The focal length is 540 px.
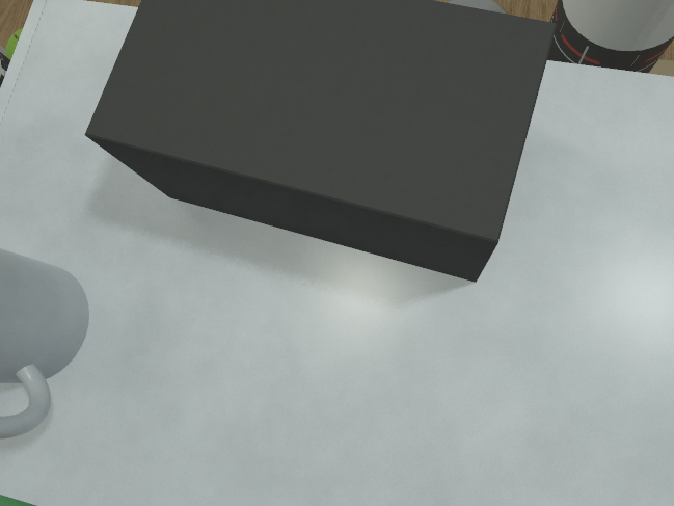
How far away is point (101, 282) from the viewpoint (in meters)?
0.322

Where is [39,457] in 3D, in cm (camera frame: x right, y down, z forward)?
(-16.4, 11.3, 30.3)

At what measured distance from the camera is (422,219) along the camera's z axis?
0.213 metres

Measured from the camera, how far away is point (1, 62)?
0.482m

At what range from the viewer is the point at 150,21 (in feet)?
0.833

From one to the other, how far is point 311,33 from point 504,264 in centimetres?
15.2

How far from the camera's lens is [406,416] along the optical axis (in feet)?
0.915

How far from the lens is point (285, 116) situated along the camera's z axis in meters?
0.232

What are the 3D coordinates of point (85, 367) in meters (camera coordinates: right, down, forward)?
(-0.143, 0.065, 0.311)

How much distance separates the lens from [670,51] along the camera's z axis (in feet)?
4.071

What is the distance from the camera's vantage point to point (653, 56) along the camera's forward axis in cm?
38.3

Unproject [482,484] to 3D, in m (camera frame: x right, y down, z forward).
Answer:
(0.073, 0.116, 0.266)

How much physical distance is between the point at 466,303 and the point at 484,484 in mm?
91

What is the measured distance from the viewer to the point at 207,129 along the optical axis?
236 mm
